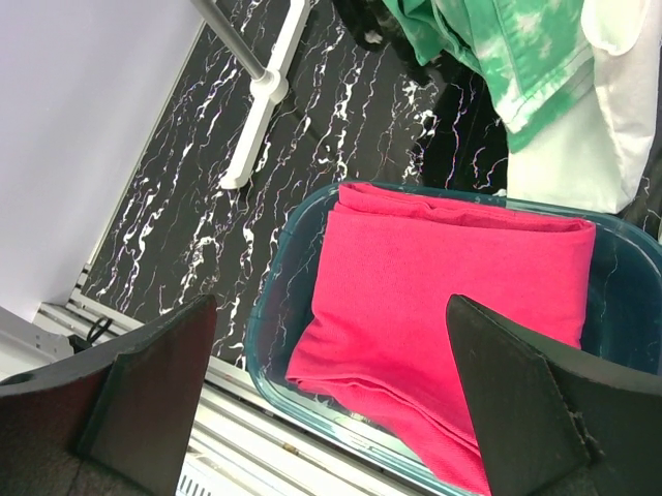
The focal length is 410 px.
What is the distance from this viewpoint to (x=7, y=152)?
0.653 meters

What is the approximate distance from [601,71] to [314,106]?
0.419m

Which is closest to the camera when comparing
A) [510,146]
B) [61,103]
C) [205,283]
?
[510,146]

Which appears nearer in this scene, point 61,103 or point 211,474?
point 211,474

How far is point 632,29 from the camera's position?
0.774 feet

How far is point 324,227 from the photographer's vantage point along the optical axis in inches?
18.26

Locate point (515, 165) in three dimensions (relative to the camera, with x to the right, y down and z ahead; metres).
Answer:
(0.201, -0.096, 0.448)

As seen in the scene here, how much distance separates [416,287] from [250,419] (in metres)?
0.270

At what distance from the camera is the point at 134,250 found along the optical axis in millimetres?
685

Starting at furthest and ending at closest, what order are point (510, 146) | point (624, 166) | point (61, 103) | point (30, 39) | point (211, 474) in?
1. point (61, 103)
2. point (30, 39)
3. point (211, 474)
4. point (510, 146)
5. point (624, 166)

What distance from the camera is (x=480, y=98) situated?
50.3 centimetres

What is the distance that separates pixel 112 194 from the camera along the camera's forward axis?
79.2 cm

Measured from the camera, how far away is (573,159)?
424 mm

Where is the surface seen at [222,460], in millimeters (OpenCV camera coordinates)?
(-137, 254, 491)

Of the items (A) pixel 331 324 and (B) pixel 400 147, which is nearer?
(A) pixel 331 324

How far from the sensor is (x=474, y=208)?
359mm

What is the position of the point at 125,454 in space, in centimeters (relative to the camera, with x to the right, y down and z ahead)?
(-4.5, 4.3, 8.5)

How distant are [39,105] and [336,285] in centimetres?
62.5

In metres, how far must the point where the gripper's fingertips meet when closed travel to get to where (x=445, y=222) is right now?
0.245

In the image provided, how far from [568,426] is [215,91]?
0.780 m

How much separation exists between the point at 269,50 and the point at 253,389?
1.848ft

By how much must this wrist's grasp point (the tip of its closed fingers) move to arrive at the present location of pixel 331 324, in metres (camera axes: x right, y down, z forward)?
(-0.002, 0.059, 0.291)

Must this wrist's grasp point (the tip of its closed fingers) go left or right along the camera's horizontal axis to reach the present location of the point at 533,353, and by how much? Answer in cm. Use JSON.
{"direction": "right", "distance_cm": 4.5}

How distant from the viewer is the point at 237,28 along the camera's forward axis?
2.522 feet

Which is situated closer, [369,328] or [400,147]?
[369,328]

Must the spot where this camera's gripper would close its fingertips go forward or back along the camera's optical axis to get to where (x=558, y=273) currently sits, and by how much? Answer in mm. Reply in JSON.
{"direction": "forward", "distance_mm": 169}

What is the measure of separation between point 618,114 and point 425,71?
0.306 meters
